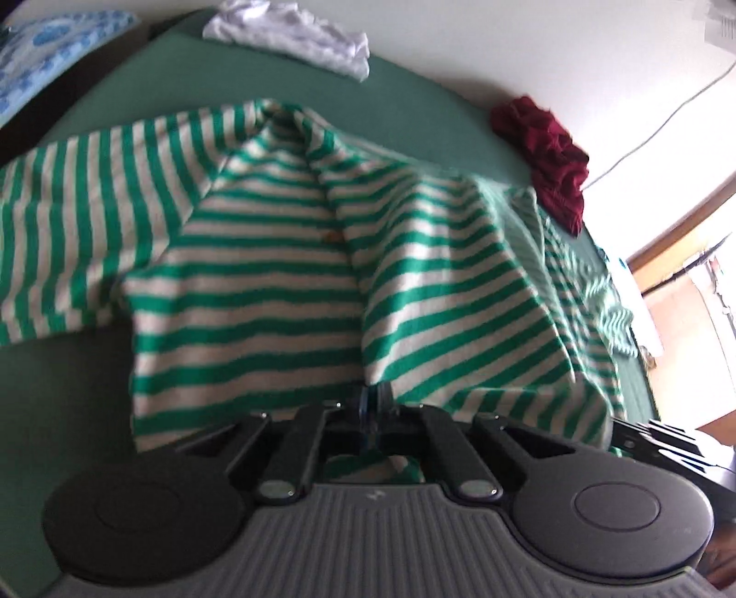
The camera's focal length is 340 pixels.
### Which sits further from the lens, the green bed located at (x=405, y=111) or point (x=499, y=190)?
green bed located at (x=405, y=111)

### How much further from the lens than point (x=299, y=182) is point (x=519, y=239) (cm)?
8.0

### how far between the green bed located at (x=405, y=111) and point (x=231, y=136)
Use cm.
29.5

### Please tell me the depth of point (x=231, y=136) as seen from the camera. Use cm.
22.9

